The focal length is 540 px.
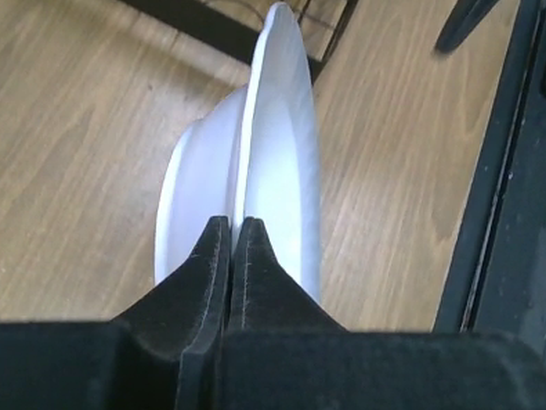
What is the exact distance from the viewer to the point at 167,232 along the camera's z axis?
18.5 centimetres

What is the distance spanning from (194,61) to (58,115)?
0.384ft

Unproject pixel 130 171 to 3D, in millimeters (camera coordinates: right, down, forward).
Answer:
(-108, -26, 409)

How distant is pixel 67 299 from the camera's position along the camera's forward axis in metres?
0.377

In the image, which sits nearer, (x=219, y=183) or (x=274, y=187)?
(x=219, y=183)

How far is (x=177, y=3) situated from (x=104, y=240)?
7.12 inches

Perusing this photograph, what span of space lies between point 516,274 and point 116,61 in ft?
1.234

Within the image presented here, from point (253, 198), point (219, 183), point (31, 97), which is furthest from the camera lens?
point (31, 97)

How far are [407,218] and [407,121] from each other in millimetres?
88

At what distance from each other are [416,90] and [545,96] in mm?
137

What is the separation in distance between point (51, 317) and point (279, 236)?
19.2cm

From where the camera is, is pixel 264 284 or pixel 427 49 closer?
pixel 264 284

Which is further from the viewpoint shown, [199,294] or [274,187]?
[274,187]

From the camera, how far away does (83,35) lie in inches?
16.77

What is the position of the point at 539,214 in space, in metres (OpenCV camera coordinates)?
(0.237, 0.008, 0.485)

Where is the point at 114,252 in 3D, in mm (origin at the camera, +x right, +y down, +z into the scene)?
(-115, 34, 391)

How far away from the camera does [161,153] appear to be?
417 mm

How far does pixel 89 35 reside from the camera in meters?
0.427

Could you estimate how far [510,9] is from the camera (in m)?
0.540

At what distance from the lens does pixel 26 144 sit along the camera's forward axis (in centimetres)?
39.5

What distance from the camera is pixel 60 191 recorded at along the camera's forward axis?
39.3 cm

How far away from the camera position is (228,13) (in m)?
0.458

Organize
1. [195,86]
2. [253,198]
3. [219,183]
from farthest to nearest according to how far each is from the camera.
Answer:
[195,86] > [253,198] > [219,183]
